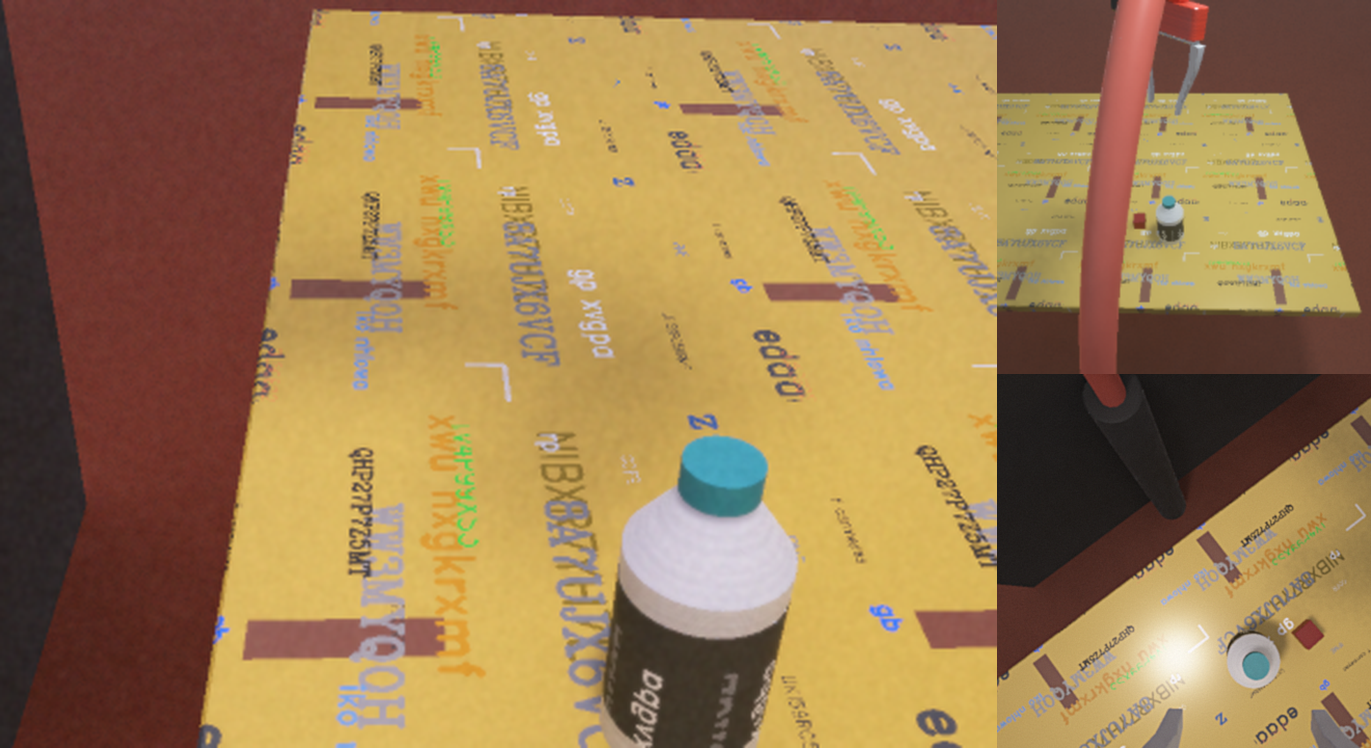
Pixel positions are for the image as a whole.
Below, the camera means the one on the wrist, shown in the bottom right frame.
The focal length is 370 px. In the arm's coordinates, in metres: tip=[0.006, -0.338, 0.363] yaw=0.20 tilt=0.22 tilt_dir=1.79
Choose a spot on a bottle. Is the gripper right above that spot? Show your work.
Bottle: pixel (1252, 658)
Spot straight below the gripper: (1231, 637)
Offset right in the picture ≈ 0.021 m
Offset up in the picture ≈ -0.012 m
Picture right, in the arm's axes = (cos(yaw), sin(yaw)) = (cos(0.20), sin(0.20)) = (0.980, 0.199)
Picture up, in the arm's axes = (-sin(yaw), cos(yaw)) = (-0.199, 0.980)
Move = offset right × picture right + offset up × picture up = 0.021 × (0.980, 0.199) + (-0.012) × (-0.199, 0.980) = (0.023, -0.008) m
Goal = tip + move = (0.006, -0.338) + (0.023, -0.008) = (0.029, -0.346) m
Length of the move = √(0.023² + (-0.008)²) = 0.024 m
Lined up (within 0.02 m)? 0.024 ≥ 0.02, so no
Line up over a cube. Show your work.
Cube: pixel (1307, 634)
Spot straight below the gripper: (1231, 637)
Offset right in the picture ≈ 0.107 m
Offset up in the picture ≈ 0.007 m
Picture right, in the arm's axes = (cos(yaw), sin(yaw)) = (cos(0.20), sin(0.20)) = (0.980, 0.199)
Picture up, in the arm's axes = (-sin(yaw), cos(yaw)) = (-0.199, 0.980)
Move = offset right × picture right + offset up × picture up = 0.107 × (0.980, 0.199) + 0.007 × (-0.199, 0.980) = (0.103, 0.028) m
Goal = tip + move = (0.006, -0.338) + (0.103, 0.028) = (0.109, -0.310) m
Length of the move = √(0.103² + 0.028²) = 0.107 m
Lined up before the move (within 0.02 m)? 0.107 ≥ 0.02, so no
